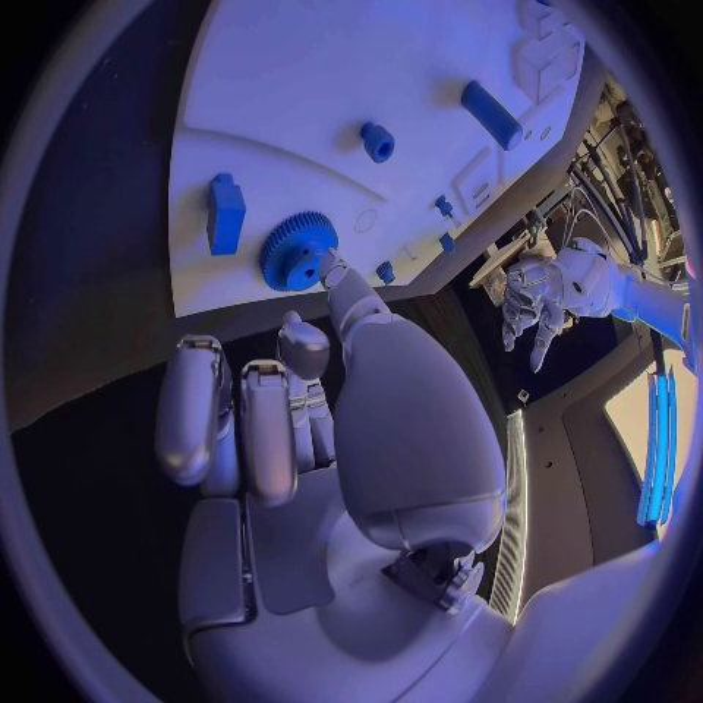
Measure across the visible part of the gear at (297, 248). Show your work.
Actual span ≈ 5.2 cm
Edge pixels: (275, 288), (317, 213)
Span in pixels = √((317 − 275)² + (288 − 213)²) = 86 px
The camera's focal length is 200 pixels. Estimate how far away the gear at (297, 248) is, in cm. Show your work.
Depth = focal length × actual span / span in pixels = 200 × 5.2 / 86 = 12.1 cm
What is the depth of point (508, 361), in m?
2.254
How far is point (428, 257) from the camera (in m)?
0.320
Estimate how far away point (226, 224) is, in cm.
6.5
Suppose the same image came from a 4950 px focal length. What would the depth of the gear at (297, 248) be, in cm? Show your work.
Depth = focal length × actual span / span in pixels = 4950 × 5.2 / 86 = 299.3 cm
